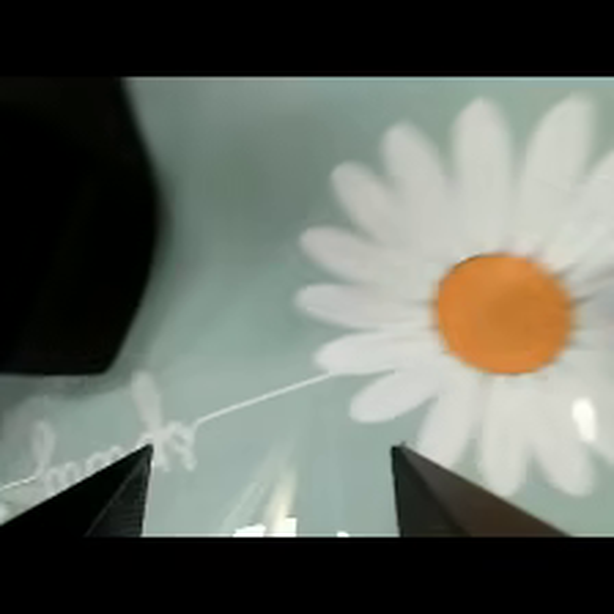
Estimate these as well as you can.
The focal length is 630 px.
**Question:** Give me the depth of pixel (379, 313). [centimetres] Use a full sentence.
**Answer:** Relative to the camera, pixel (379, 313) sits at a depth of 22.1 centimetres.

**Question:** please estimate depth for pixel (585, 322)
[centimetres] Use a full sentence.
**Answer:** In camera coordinates, pixel (585, 322) has a depth of 19.9 centimetres.

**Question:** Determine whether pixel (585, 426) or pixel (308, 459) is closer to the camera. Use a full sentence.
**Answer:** The nearer to the camera, of pixel (585, 426) and pixel (308, 459), is pixel (585, 426).

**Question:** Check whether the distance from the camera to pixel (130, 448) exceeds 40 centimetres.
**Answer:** No

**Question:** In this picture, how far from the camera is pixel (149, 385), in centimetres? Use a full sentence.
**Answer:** The distance between the lens and pixel (149, 385) is 26.9 centimetres.

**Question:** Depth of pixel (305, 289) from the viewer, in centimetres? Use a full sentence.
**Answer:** The estimated depth of pixel (305, 289) from the camera is 22.7 centimetres.

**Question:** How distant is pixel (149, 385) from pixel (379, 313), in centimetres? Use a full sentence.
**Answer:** The segment joining pixel (379, 313) and pixel (149, 385) has a length of 10.6 centimetres.

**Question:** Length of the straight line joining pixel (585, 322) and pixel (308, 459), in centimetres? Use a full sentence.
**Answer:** In the real scene, pixel (585, 322) and pixel (308, 459) are separated by 11.6 centimetres, point to point.

